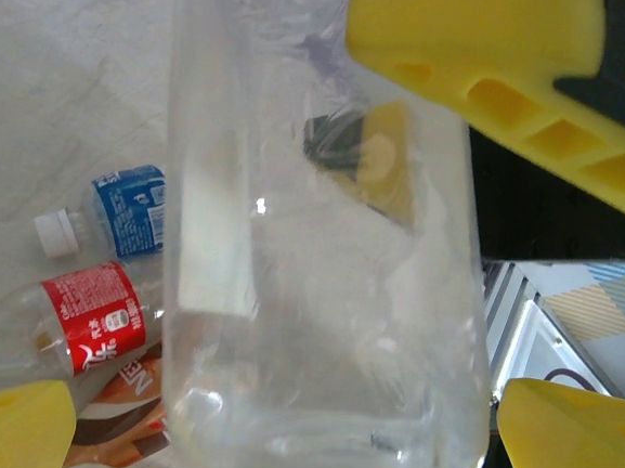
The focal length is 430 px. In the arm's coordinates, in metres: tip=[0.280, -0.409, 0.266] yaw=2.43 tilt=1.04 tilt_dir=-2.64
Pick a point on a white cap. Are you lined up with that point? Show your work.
White cap: pixel (55, 232)
Going straight down, the gripper lands at: (110, 441)
Error right in the image ≈ -0.056 m
Error up in the image ≈ 0.125 m
Image right, in the arm's axes = (cos(yaw), sin(yaw)) = (cos(2.43), sin(2.43)) = (-0.757, 0.653)
Image up, in the arm's axes = (-sin(yaw), cos(yaw)) = (-0.653, -0.757)
Move = error right × image right + error up × image up = -0.056 × (-0.757, 0.653) + 0.125 × (-0.653, -0.757) = (-0.039, -0.131) m
New position = tip + move = (0.280, -0.409) + (-0.039, -0.131) = (0.241, -0.540) m
Distance to move = √((-0.039)² + (-0.131)²) = 0.137 m
Lined up (within 0.02 m)? 0.137 ≥ 0.02, so no
